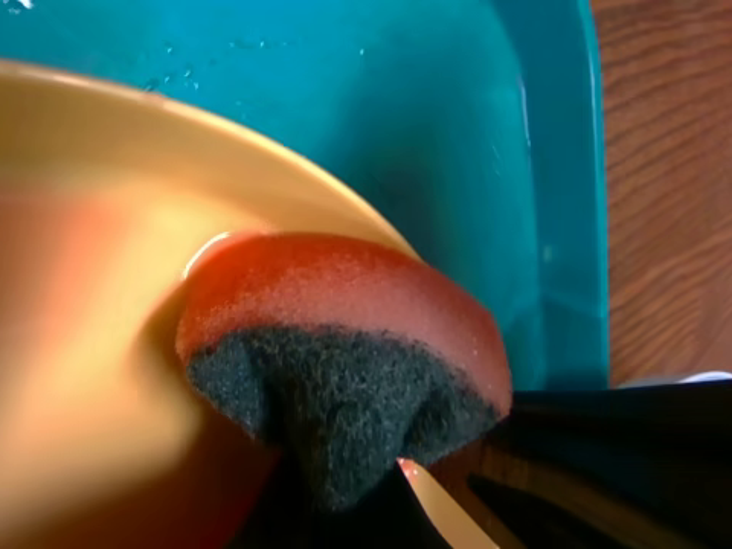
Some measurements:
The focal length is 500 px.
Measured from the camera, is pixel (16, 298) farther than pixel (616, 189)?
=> nope
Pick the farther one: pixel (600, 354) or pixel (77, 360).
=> My answer is pixel (600, 354).
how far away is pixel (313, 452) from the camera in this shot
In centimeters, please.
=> About 7.0 cm from the camera.
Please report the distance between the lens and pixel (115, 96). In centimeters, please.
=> Roughly 6.5 cm from the viewpoint.
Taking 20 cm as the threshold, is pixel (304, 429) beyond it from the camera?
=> nope
